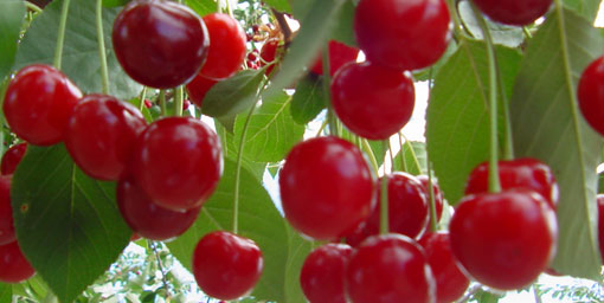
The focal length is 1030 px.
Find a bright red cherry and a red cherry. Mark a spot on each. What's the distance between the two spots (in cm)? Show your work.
Bright red cherry: at (326, 187), depth ≈ 21.3 cm
Red cherry: at (503, 237), depth ≈ 19.9 cm
Difference in the image plane ≈ 3.5 cm
Depth difference = 21.3 - 19.9 = 1.4 cm
Distance = √(difference in the image plane² + depth difference²) = √(3.5² + 1.4²) = 3.8 cm
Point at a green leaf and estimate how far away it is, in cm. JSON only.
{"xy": [463, 114], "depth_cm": 26.9}
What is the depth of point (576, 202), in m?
0.235
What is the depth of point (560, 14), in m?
0.247
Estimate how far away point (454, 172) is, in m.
0.271
